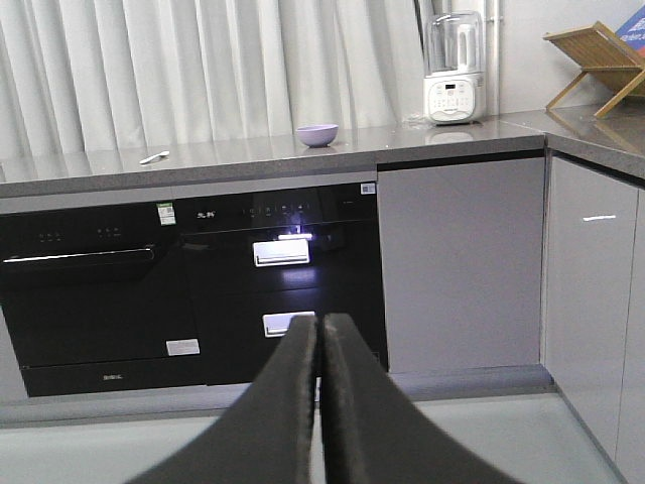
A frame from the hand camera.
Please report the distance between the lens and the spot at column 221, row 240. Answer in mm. ~1467 millimetres
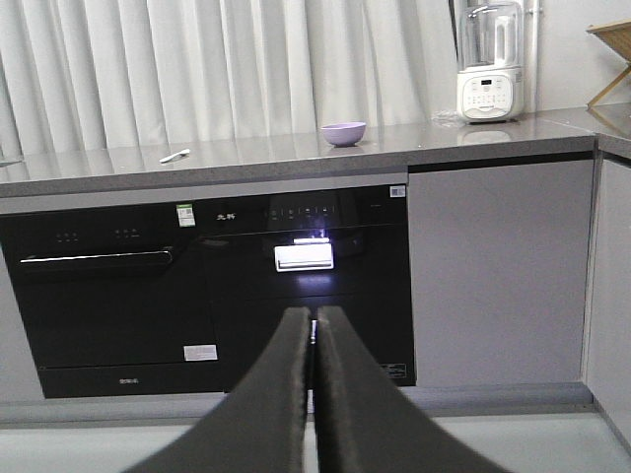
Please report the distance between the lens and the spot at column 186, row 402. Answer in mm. ~1556 millimetres
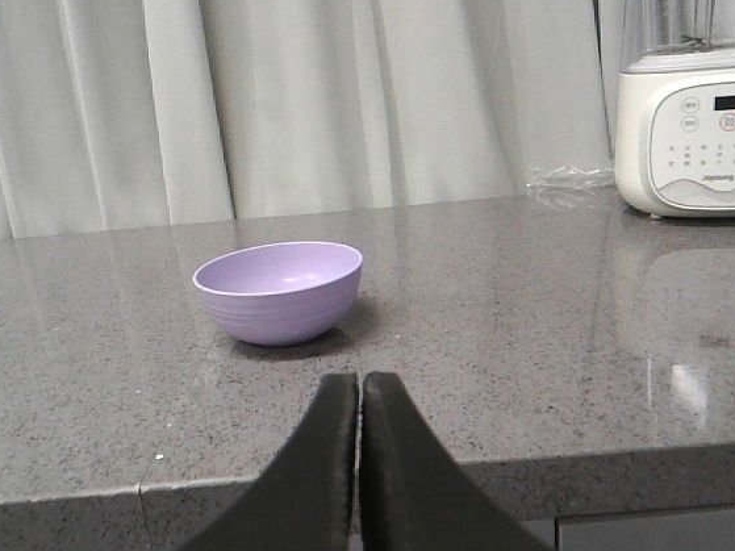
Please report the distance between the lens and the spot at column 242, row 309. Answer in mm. ~458 millimetres
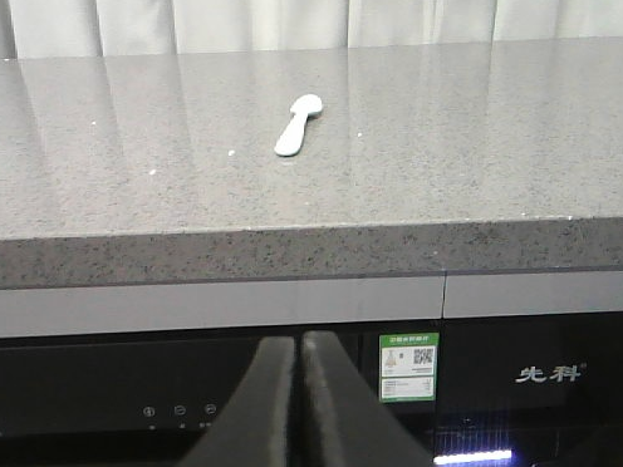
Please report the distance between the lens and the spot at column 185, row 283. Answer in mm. ~444 millimetres
